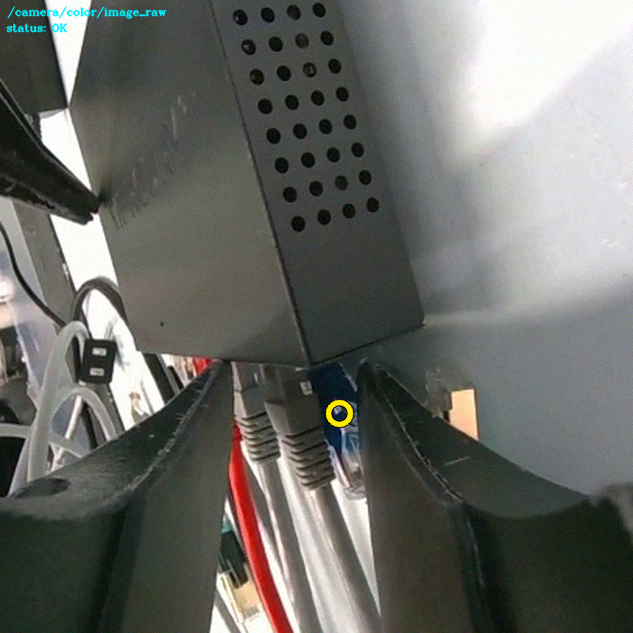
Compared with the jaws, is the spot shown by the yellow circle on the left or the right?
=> Right.
